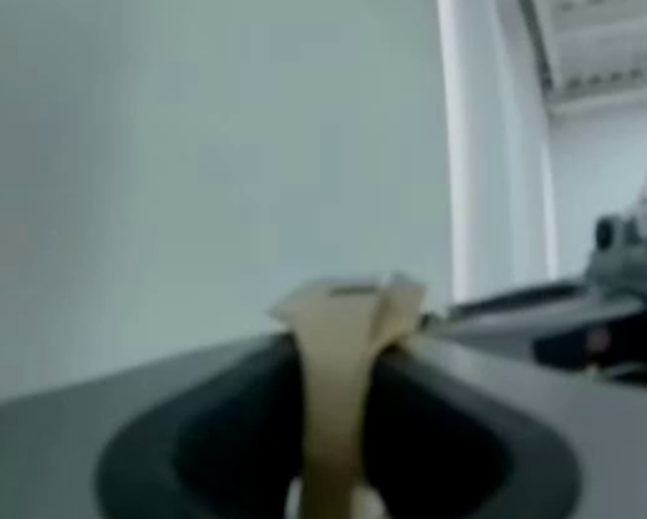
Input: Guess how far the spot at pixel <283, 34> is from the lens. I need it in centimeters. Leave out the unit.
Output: 44.9
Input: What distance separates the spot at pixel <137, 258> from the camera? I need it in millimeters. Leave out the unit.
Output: 320
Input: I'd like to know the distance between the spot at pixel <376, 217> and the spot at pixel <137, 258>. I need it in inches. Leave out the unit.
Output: 18.0
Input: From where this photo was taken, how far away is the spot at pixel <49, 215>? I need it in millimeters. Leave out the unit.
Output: 253
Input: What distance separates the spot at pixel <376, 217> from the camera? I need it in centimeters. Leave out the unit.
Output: 68.9
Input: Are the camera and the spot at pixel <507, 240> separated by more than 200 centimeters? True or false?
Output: False
